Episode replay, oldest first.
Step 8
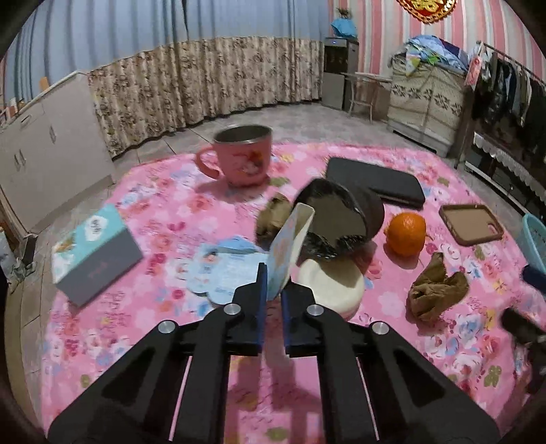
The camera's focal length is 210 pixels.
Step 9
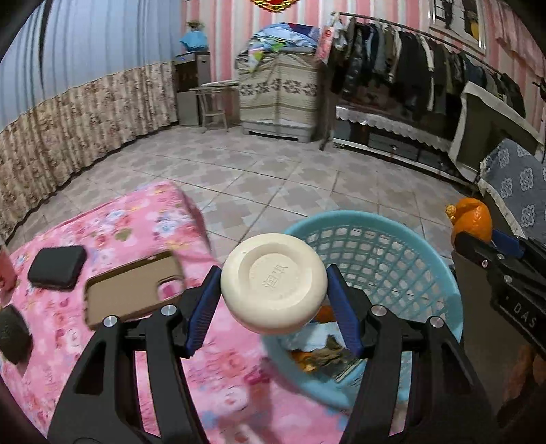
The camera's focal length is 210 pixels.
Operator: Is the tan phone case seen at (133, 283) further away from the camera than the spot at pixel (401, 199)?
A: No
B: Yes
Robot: A: No
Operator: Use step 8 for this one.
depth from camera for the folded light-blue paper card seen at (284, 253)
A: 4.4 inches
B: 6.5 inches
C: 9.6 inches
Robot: A: 4.4 inches
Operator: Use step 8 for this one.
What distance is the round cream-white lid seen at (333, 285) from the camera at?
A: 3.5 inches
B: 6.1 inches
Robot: B: 6.1 inches
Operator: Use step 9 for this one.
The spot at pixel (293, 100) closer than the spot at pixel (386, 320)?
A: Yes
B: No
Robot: B: No
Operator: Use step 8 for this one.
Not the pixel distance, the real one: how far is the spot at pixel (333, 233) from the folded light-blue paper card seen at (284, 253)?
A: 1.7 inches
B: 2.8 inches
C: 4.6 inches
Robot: B: 2.8 inches
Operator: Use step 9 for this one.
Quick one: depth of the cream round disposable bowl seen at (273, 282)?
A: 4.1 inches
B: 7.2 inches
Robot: A: 4.1 inches
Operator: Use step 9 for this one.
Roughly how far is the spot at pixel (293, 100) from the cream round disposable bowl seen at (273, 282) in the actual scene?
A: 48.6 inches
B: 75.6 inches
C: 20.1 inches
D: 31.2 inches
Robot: B: 75.6 inches
